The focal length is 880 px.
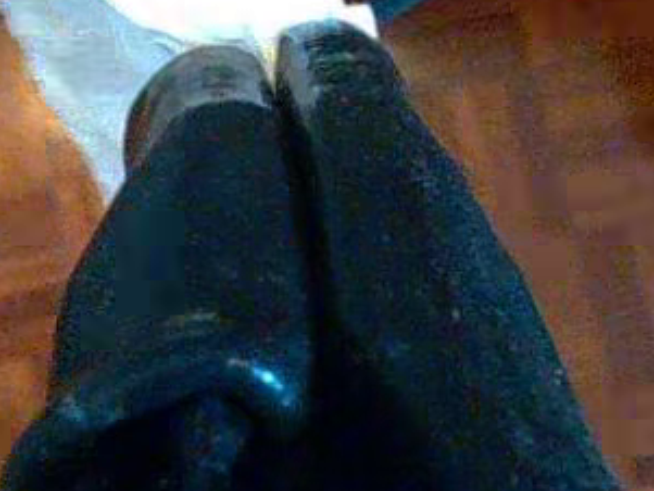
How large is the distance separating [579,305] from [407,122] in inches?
25.01

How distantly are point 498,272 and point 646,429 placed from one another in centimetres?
68.3

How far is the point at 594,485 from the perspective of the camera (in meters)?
0.06

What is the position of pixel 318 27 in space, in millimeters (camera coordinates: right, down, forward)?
(-1, -22, 88)

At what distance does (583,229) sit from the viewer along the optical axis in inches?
26.42

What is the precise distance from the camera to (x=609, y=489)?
0.06 metres

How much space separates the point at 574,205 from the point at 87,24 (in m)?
0.60

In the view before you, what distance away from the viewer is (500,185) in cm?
66.4

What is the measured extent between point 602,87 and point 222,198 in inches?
25.24

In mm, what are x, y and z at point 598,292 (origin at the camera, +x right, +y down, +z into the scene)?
(199, 33, 679)

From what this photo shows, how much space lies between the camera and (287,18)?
0.10 m

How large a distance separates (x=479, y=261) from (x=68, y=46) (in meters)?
0.07

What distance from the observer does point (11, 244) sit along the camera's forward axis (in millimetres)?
640

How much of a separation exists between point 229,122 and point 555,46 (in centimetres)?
62.2

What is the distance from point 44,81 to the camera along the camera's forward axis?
112mm

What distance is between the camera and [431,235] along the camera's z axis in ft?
0.20

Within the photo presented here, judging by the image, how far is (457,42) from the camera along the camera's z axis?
2.115 ft

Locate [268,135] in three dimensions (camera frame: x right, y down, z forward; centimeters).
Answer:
(-0.5, -0.9, 6.9)
